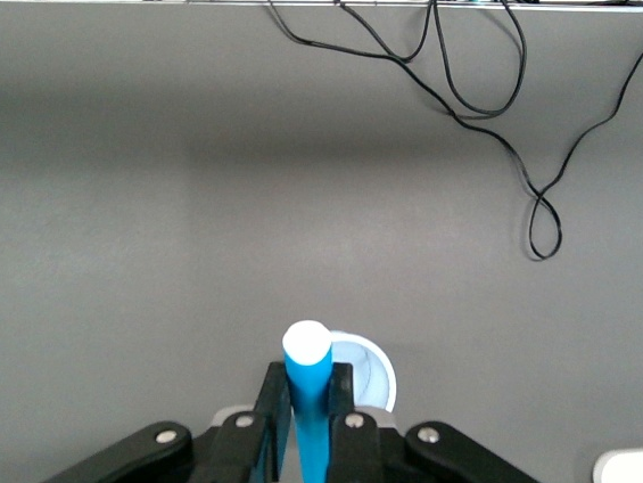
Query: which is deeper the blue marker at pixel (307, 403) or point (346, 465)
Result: the blue marker at pixel (307, 403)
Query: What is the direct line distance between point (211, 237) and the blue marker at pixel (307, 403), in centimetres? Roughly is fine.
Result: roughly 35 cm
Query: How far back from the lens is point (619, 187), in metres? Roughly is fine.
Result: roughly 0.53 m
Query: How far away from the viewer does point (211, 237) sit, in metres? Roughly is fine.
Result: roughly 0.47 m
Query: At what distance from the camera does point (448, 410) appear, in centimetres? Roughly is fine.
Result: roughly 47 cm
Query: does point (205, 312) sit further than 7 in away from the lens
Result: yes
